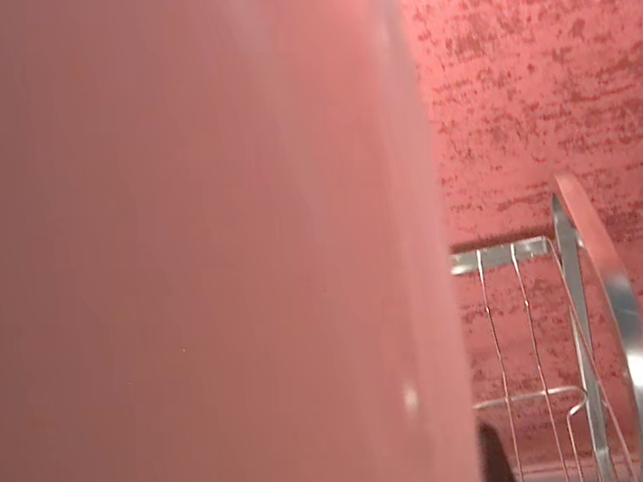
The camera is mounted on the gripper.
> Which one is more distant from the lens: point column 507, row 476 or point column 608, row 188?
point column 608, row 188
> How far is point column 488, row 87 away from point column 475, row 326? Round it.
23 centimetres
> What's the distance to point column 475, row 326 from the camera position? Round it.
54 centimetres
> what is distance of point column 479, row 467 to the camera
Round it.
7 centimetres
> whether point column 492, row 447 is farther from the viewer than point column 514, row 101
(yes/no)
no
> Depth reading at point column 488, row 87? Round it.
41 centimetres
